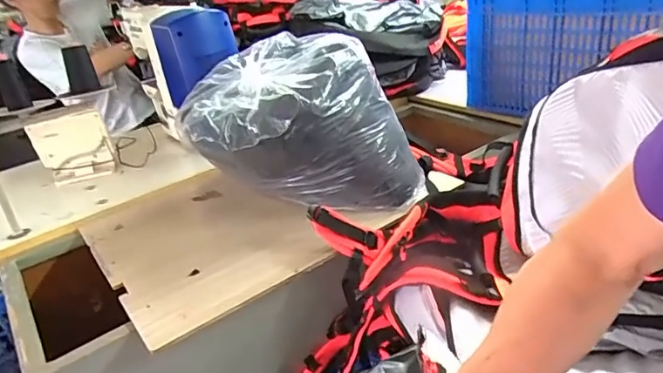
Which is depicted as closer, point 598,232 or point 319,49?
point 598,232

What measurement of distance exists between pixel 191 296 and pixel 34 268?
1.334 ft

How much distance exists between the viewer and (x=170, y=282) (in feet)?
2.757

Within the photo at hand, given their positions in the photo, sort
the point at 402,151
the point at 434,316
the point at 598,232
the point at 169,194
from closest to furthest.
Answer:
1. the point at 598,232
2. the point at 434,316
3. the point at 402,151
4. the point at 169,194

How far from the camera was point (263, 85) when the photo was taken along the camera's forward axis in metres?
0.953

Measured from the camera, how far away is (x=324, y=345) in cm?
100.7

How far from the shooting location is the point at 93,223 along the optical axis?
1030 mm

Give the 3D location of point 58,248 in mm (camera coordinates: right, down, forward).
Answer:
(-559, 128, 1001)

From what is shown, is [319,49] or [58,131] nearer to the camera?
[319,49]

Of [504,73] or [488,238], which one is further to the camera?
[504,73]

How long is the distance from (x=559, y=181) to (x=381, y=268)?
1.133 feet

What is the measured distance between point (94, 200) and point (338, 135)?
0.652m

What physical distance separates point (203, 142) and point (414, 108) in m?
0.792

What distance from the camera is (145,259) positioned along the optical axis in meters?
0.909

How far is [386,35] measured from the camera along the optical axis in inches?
58.38

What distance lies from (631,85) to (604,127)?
7.6 centimetres

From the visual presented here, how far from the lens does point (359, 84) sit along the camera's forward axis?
914 millimetres

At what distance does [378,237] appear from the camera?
0.906 meters

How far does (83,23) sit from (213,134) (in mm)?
1159

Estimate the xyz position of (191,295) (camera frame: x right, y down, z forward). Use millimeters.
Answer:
(-229, 178, 802)

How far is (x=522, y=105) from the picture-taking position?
48.93 inches

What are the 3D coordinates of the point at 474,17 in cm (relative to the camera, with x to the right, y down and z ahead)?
(35.6, -42.1, 122.1)

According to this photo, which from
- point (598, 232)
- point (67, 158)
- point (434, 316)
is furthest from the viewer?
point (67, 158)
